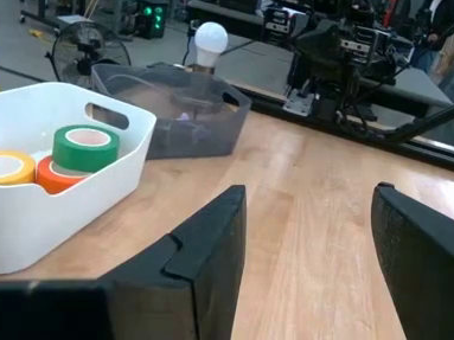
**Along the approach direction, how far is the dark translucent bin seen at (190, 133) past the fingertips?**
36.3cm.

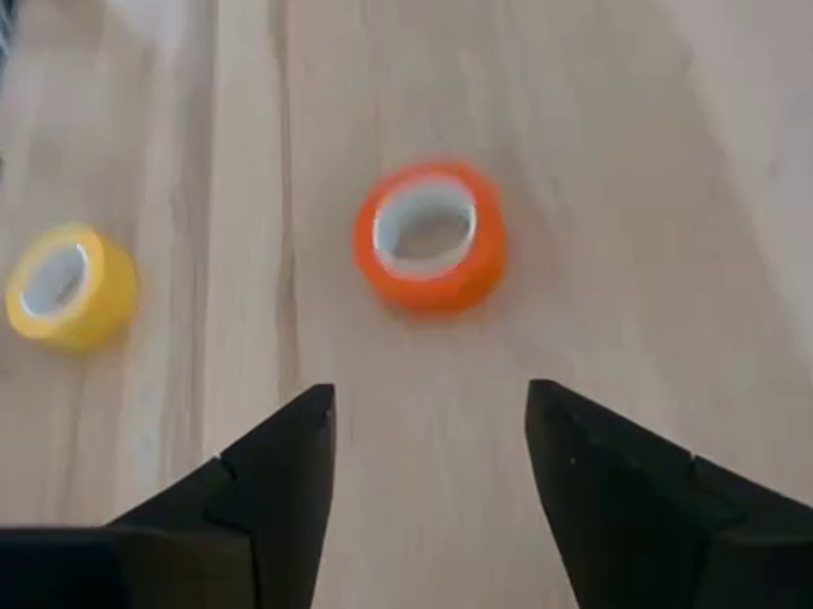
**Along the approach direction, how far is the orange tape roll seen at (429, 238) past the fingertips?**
14.6cm.

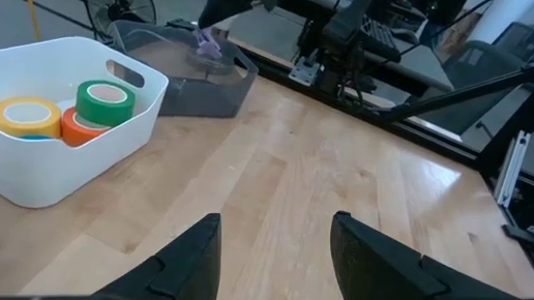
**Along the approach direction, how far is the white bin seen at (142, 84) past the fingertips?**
30.7cm.

